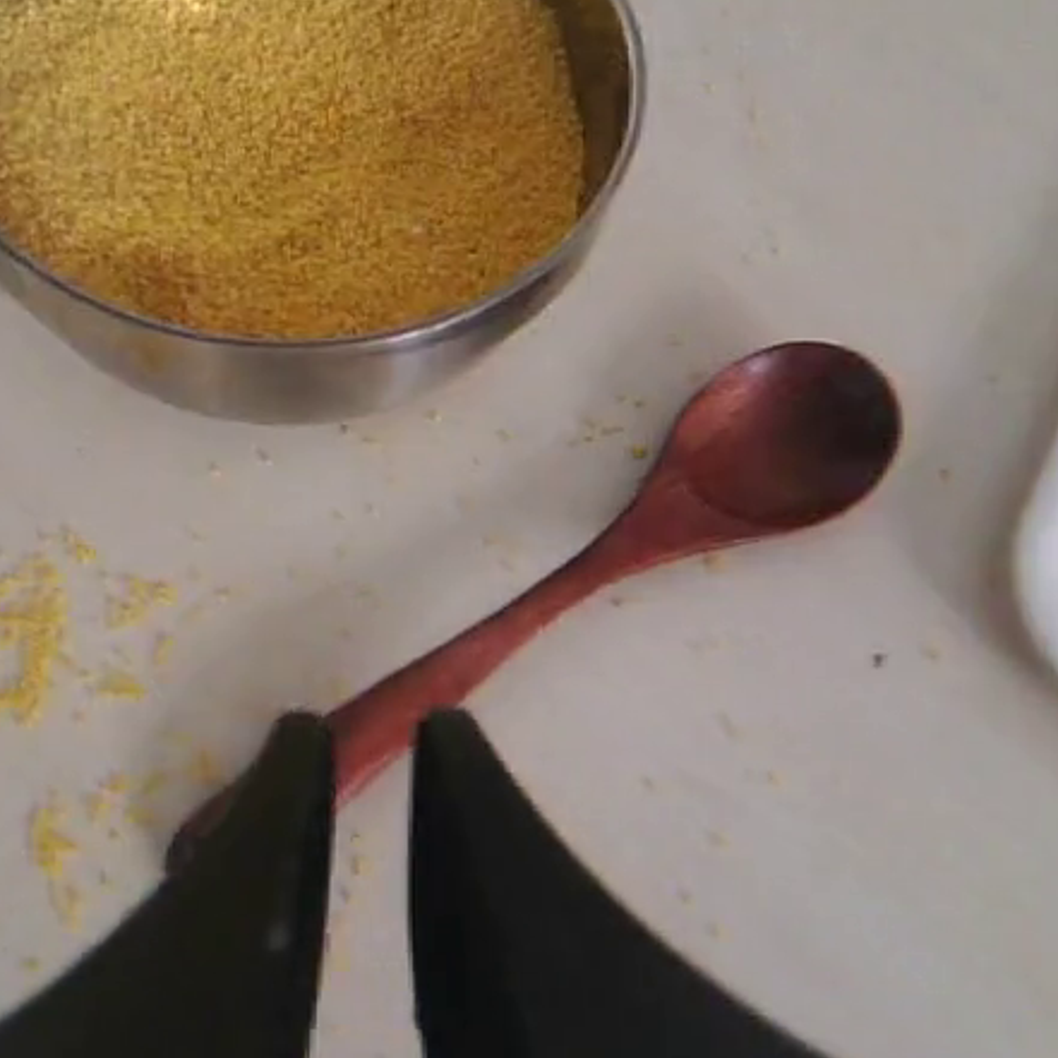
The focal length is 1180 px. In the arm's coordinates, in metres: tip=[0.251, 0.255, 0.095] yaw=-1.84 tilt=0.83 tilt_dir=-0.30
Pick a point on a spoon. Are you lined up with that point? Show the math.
Spoon: at (785, 440)
Spot straight below the gripper: (340, 921)
Offset right in the picture ~ 0.094 m
Offset up in the picture ~ 0.100 m
Picture right, in the arm's axes = (cos(yaw), sin(yaw)) = (cos(-1.84), sin(-1.84)) = (-0.266, -0.964)
Picture up, in the arm's axes = (-sin(yaw), cos(yaw)) = (0.964, -0.266)
Move = offset right * picture right + offset up * picture up = 0.094 * (-0.266, -0.964) + 0.100 * (0.964, -0.266) = (0.071, -0.117) m
Target = tip + move = (0.251, 0.255) + (0.071, -0.117) = (0.322, 0.138) m
Distance to move = sqrt(0.071**2 + (-0.117)**2) = 0.137 m
Lined up (within 0.02 m)? 0.137 >= 0.02, so no
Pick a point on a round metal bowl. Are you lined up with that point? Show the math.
Round metal bowl: at (221, 375)
Spot straight below the gripper: (340, 921)
Offset right in the picture ~ -0.025 m
Offset up in the picture ~ 0.081 m
Picture right, in the arm's axes = (cos(yaw), sin(yaw)) = (cos(-1.84), sin(-1.84)) = (-0.266, -0.964)
Picture up, in the arm's axes = (-sin(yaw), cos(yaw)) = (0.964, -0.266)
Move = offset right * picture right + offset up * picture up = -0.025 * (-0.266, -0.964) + 0.081 * (0.964, -0.266) = (0.085, 0.003) m
Target = tip + move = (0.251, 0.255) + (0.085, 0.003) = (0.336, 0.258) m
Distance to move = sqrt(0.085**2 + 0.003**2) = 0.085 m
Lined up (within 0.02 m)? 0.085 >= 0.02, so no
